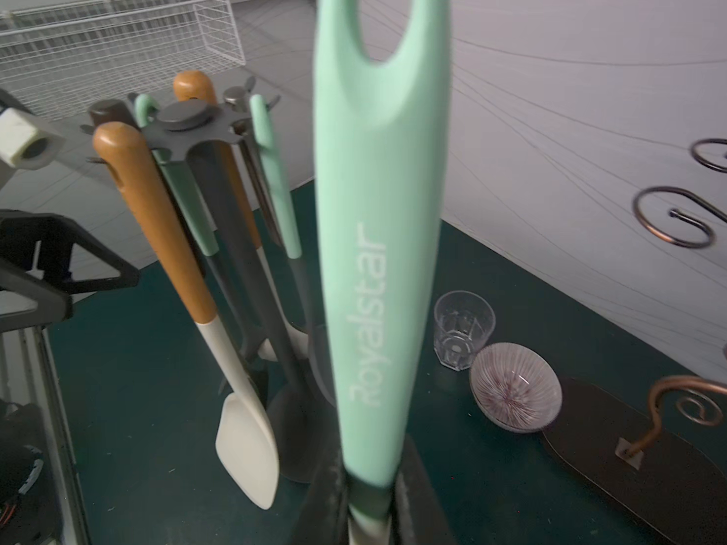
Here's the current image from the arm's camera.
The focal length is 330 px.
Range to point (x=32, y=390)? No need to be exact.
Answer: 52 centimetres
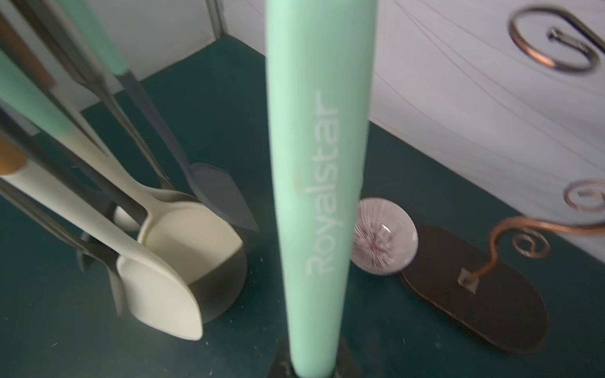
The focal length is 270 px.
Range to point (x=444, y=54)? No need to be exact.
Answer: 45 centimetres
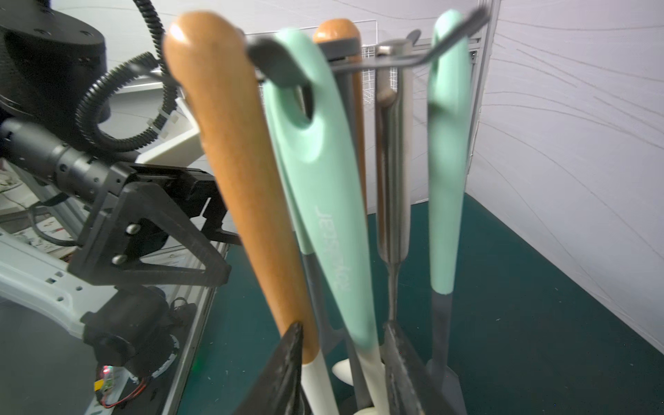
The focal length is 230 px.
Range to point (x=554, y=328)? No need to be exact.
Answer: 40 centimetres
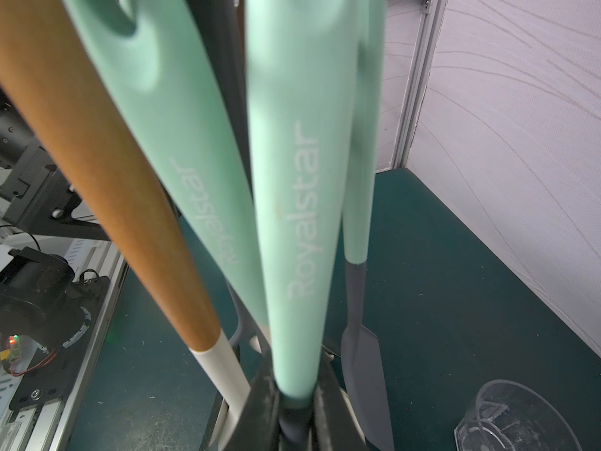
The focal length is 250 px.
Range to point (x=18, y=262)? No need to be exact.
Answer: 32 centimetres
